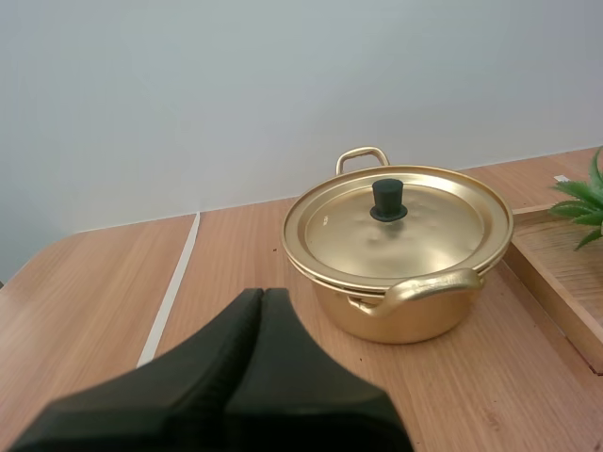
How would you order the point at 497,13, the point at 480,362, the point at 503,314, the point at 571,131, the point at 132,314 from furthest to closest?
1. the point at 571,131
2. the point at 497,13
3. the point at 132,314
4. the point at 503,314
5. the point at 480,362

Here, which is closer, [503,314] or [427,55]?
[503,314]

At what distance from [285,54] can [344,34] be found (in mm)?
67

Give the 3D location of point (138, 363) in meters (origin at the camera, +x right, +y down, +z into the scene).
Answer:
(-0.137, 0.112, 0.293)

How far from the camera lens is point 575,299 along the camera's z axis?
250mm

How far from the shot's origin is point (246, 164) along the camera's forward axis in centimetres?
47.3

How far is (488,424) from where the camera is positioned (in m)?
0.21

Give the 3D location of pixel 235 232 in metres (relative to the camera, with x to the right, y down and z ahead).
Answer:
(-0.089, 0.009, 0.448)

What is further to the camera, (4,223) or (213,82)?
(4,223)

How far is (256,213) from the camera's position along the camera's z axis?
48.0cm

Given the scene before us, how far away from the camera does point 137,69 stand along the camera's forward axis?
403 mm

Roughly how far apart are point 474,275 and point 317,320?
147 millimetres

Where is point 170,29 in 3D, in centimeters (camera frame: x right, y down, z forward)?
(-14.6, -20.7, 38.4)

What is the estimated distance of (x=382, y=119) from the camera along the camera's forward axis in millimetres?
450

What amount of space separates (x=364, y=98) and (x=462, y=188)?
188 millimetres

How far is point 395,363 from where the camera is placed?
0.26 m

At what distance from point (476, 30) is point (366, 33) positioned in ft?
0.40

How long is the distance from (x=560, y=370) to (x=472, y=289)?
0.11m

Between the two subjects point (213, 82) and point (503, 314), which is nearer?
point (503, 314)

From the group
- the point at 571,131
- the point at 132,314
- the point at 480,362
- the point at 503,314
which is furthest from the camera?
the point at 571,131

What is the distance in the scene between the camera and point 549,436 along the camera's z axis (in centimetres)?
20.4

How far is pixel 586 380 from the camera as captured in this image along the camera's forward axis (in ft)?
0.74

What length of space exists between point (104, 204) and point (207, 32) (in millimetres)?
268
